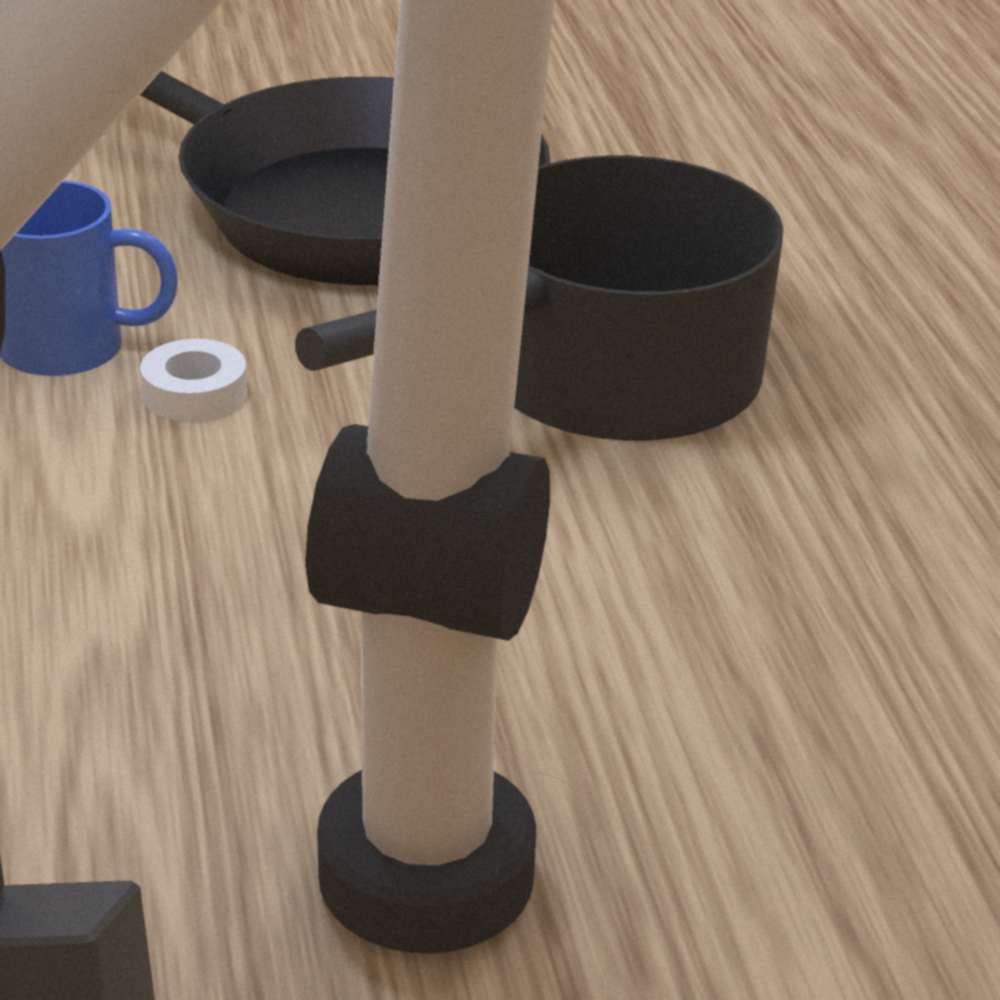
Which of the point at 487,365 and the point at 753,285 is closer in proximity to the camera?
the point at 487,365

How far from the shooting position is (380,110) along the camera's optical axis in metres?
1.517

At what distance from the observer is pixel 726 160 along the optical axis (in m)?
1.527

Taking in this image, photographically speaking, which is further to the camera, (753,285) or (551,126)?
(551,126)

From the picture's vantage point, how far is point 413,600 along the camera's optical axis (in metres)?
0.812

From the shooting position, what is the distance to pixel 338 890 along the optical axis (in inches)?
35.51

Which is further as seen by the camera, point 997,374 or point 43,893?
point 997,374

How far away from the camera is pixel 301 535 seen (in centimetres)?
114.5

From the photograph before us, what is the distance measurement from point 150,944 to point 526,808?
0.166 meters

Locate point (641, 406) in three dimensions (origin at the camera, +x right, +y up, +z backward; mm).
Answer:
(78, 52, -1215)

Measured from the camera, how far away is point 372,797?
89.2 centimetres

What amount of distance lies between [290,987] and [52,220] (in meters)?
0.568

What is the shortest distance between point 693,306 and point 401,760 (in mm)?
403

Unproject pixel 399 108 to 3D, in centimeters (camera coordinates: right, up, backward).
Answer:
(-3.5, 13.6, -76.4)

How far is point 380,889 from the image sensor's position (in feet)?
2.910

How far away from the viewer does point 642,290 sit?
135.6 cm

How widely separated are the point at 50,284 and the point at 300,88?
336 mm
